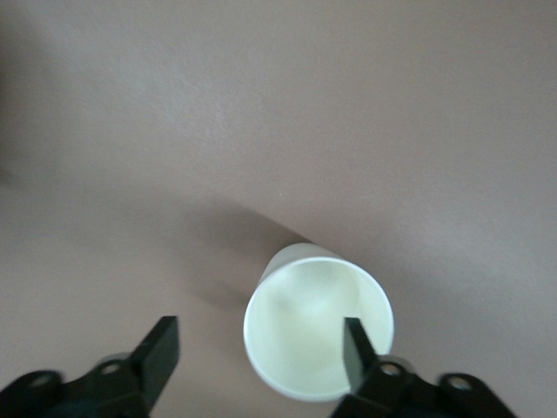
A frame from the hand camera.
> Using depth, how far is the spot at pixel (x=183, y=187) from the cup located at (x=305, y=330)? In m, please.
0.130
> How far apart, point to point, are the spot at pixel (x=511, y=83) and the spot at pixel (x=448, y=189)? In m, please.
0.087
> Need depth of the spot at pixel (x=332, y=386) from the camera. In m, please.
0.178
